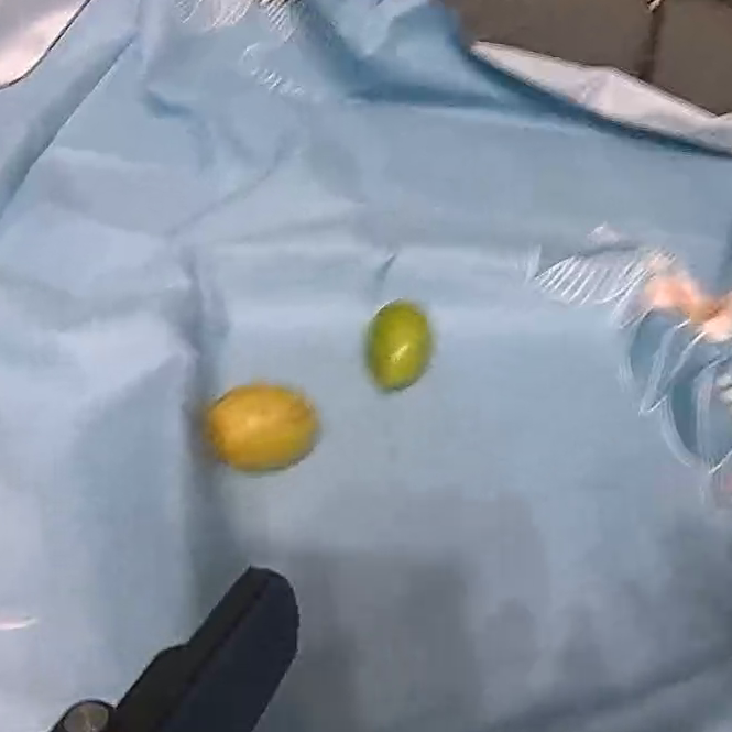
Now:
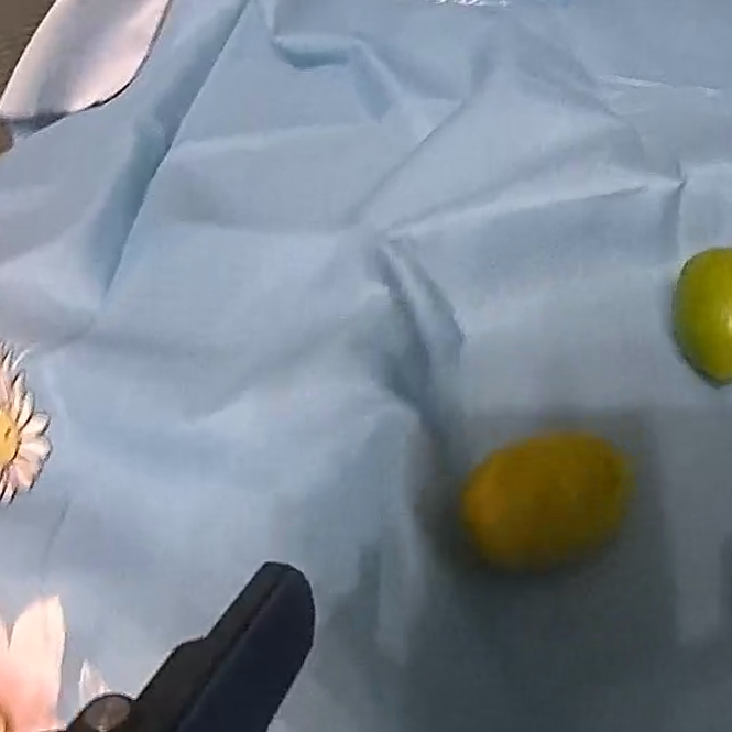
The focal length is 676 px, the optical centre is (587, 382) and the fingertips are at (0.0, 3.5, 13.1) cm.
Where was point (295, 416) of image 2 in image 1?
[112, 349]
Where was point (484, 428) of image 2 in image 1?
[231, 384]
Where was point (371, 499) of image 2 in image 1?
[152, 405]
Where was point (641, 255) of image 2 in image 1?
[355, 298]
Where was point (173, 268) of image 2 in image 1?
[41, 235]
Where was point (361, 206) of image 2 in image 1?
[180, 226]
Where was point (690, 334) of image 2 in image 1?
[373, 353]
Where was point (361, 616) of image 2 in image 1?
[131, 476]
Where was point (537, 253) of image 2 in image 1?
[289, 283]
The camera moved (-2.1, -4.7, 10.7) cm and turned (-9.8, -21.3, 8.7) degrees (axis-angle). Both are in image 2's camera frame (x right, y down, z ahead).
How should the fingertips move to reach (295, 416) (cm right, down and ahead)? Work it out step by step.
Match in image 1: (112, 349)
Lens distortion: noticeable, but triangulation still works here
With the camera's turn undone = (112, 349) rotated by (9.8, 21.3, -8.7) degrees = (409, 290)
Shift in y = 290 - 416 = -126 px
Pixels from centre = 290 - 382 = -92 px
Depth = (focal length * move down - pixels from centre * move ahead) / shift = (676 * (-4.7) - (-92) * 10.7) / (-126) = (-3177.2 - (-984.4)) / (-126) = -2192.8 / (-126) = 17.4 cm
Right of the camera ≈ -8.1 cm
Down from the camera ≈ 0.9 cm
Offset = (right, down, depth) - fingertips = (-8.1, 0.9, 17.4) - (0.0, 3.5, 13.1) = (-8.1, -2.6, 4.3) cm
Between the fingers? no
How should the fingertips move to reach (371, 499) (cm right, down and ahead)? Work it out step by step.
Match in image 1: (152, 405)
Lens distortion: noticeable, but triangulation still works here
With the camera's turn undone = (152, 405) rotated by (9.8, 21.3, -8.7) degrees = (448, 332)
Shift in y = 332 - 499 = -167 px
Pixels from centre = 332 - 382 = -50 px
Depth = (focal length * move down - pixels from centre * move ahead) / shift = (676 * (-4.7) - (-50) * 10.7) / (-167) = (-3177.2 - (-535)) / (-167) = -2642.2 / (-167) = 15.8 cm
Right of the camera ≈ -5.3 cm
Down from the camera ≈ 2.9 cm
Offset = (right, down, depth) - fingertips = (-5.3, 2.9, 15.8) - (0.0, 3.5, 13.1) = (-5.3, -0.6, 2.7) cm
Between the fingers? no
